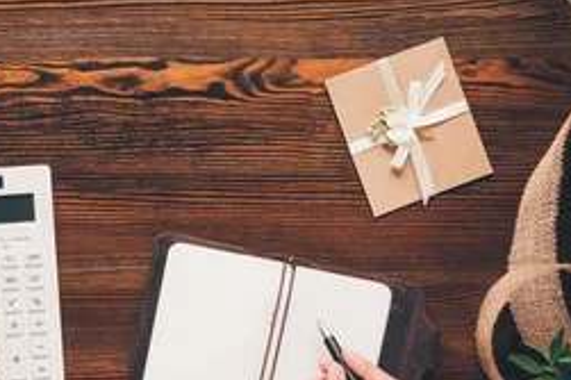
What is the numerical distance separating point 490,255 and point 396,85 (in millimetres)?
206

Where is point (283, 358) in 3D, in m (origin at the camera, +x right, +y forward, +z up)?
(0.00, 1.20, -0.17)

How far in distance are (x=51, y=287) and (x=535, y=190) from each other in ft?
1.65

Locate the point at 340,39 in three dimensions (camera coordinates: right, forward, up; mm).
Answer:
(56, 1227, 156)

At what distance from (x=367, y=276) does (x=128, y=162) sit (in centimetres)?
28

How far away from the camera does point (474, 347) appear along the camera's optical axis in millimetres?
1253

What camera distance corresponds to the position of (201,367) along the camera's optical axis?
46.9 inches

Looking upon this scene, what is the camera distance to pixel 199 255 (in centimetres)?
119

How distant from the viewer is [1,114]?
116 centimetres

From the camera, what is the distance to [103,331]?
1.18 meters

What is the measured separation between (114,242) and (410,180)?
12.4 inches

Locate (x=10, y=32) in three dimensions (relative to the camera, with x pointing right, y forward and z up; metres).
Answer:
(-0.28, 1.17, 0.16)

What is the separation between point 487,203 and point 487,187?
0.02m

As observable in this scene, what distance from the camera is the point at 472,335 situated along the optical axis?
1.25 m

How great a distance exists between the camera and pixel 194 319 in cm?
119

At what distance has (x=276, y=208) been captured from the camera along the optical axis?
1217 mm

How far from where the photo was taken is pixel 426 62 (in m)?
1.23

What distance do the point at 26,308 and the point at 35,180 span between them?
130 millimetres
